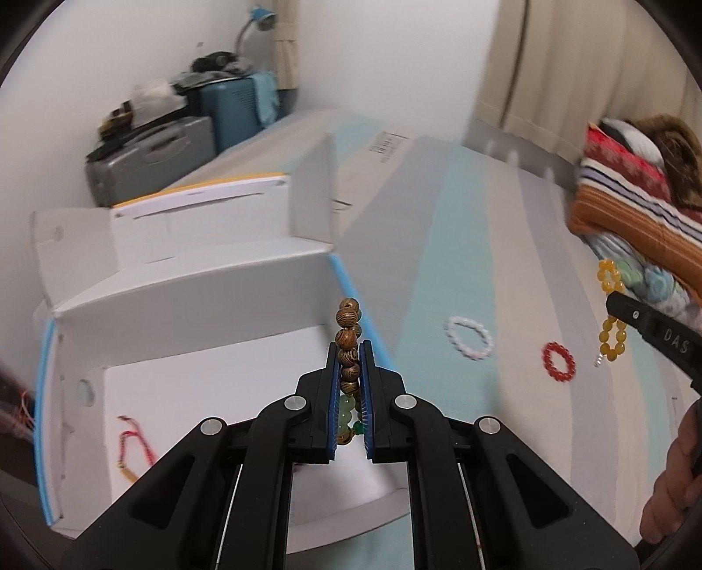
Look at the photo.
the open white cardboard box at x=189, y=307 camera depth:
24 cm.
pixel x=395, y=319 to the open white cardboard box at x=189, y=307 dist:
26 cm.
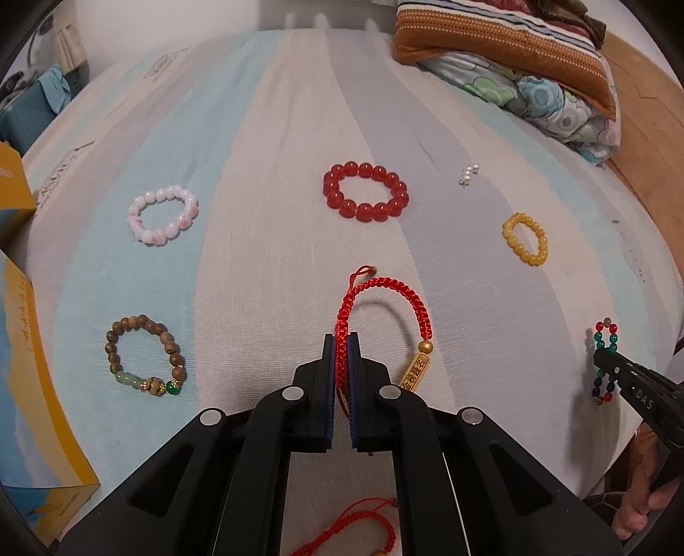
the gold charm at x=417, y=368 camera depth:
14 cm.
pixel x=233, y=451 to pixel x=308, y=263 dist:
15 cm.
